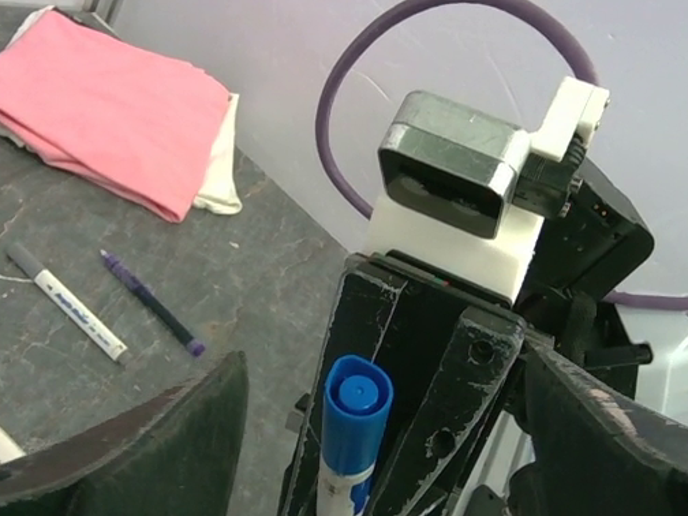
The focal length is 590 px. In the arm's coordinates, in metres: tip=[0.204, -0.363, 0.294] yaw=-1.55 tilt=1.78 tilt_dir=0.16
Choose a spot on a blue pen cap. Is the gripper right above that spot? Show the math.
Blue pen cap: pixel (356, 388)
Spot straight below the gripper: below the picture
Error right in the picture ~ -0.008 m
Error up in the picture ~ -0.015 m (measured parallel to the ground, though from here the point appears above the landing spot)
Picture right, in the arm's axes = (cos(yaw), sin(yaw)) = (cos(-1.55), sin(-1.55)) = (0.021, -1.000)
Picture up, in the arm's axes = (-sin(yaw), cos(yaw)) = (1.000, 0.021)
Move = error right * picture right + error up * picture up = -0.008 * (0.021, -1.000) + (-0.015) * (1.000, 0.021) = (-0.015, 0.008) m
Target = tip + move = (0.204, -0.363) + (-0.015, 0.008) = (0.189, -0.355) m
Length of the move = sqrt((-0.015)**2 + 0.008**2) = 0.017 m
Lined up (within 0.02 m)? 0.017 < 0.02, so yes
